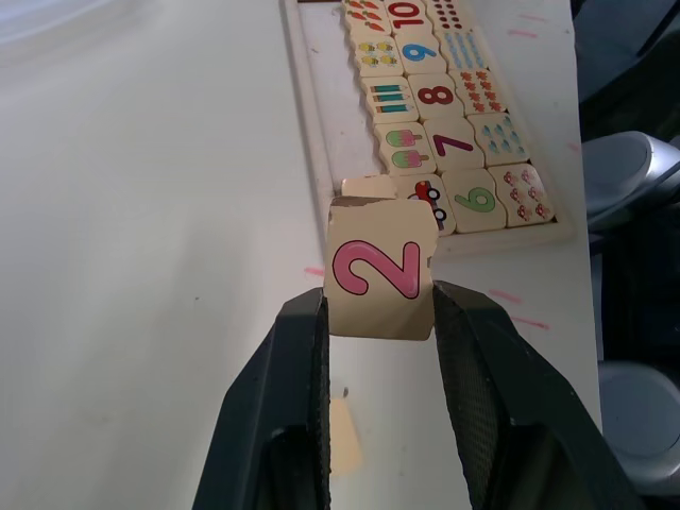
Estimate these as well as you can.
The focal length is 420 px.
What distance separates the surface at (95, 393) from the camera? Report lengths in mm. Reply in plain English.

The surface at (95, 393) has a depth from the camera of 163mm.

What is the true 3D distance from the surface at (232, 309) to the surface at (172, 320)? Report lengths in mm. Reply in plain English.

The estimated distance from the surface at (172, 320) to the surface at (232, 309) is 25mm.

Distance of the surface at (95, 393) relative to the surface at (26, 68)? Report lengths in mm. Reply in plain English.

The distance of the surface at (26, 68) from the surface at (95, 393) is about 186mm.

